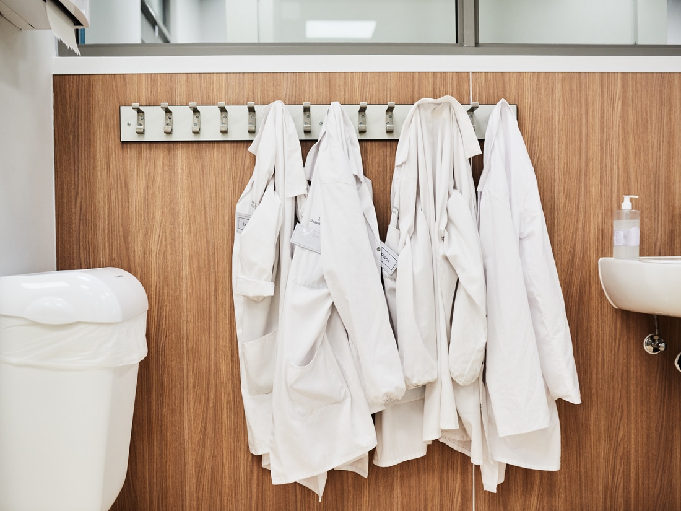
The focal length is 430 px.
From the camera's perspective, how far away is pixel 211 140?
1.30 meters

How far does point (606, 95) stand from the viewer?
4.48 ft

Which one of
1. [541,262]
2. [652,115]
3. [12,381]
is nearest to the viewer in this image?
[12,381]

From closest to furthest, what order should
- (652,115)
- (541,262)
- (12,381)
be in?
(12,381) < (541,262) < (652,115)

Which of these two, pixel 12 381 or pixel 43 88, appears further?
pixel 43 88

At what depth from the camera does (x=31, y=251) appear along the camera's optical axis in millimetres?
1173

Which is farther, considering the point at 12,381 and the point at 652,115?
the point at 652,115

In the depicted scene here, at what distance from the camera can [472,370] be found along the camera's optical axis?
3.73ft

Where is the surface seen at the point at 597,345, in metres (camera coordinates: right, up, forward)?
(0.83, -0.29, 1.37)

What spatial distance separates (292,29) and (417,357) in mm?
1152

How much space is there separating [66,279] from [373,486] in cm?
106

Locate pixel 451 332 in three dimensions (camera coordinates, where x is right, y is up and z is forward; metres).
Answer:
(0.30, -0.21, 1.17)

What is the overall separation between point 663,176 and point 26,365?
6.11 ft

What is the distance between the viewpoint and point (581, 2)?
59.8 inches

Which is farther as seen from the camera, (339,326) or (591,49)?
(591,49)

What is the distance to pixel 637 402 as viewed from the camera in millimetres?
1375

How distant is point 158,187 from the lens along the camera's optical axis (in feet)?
4.32

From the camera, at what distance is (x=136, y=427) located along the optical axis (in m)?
1.31

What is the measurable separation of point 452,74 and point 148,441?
148 centimetres

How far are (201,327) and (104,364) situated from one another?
1.26ft

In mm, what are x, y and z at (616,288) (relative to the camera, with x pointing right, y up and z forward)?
(822, -98, 1261)

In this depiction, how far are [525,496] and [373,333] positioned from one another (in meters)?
0.81

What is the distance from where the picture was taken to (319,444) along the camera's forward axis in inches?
44.4
